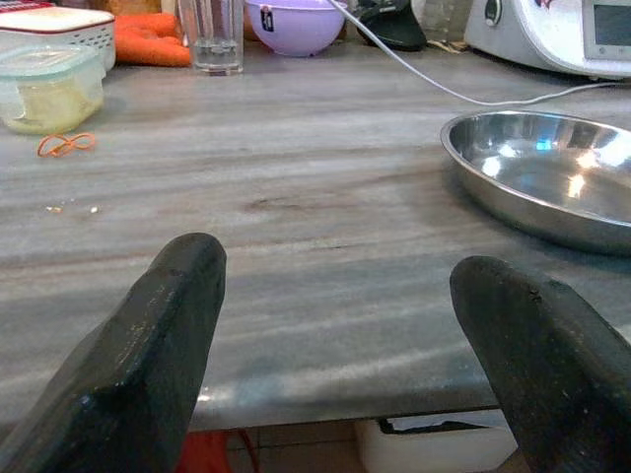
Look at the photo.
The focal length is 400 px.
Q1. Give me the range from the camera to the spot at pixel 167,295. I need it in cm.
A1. 7.1 cm

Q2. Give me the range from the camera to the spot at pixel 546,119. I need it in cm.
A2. 28.4 cm

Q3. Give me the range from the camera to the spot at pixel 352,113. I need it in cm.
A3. 36.8 cm

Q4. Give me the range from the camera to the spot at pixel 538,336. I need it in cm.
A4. 7.0 cm

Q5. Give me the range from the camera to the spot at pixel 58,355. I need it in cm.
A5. 14.1 cm

